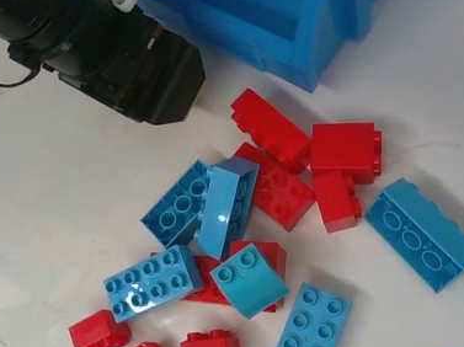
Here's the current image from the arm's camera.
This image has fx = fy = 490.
Taking its longest dimension, the light blue lego located at (432, 245) measures about 2.4 inches.
To grasp the light blue lego located at (432, 245), the gripper must open about 1.4 inches.
The distance between the lens and the blue tray is 15.2 inches.
Relative to the camera, the light blue lego located at (432, 245) sits at a depth of 11.1 inches.
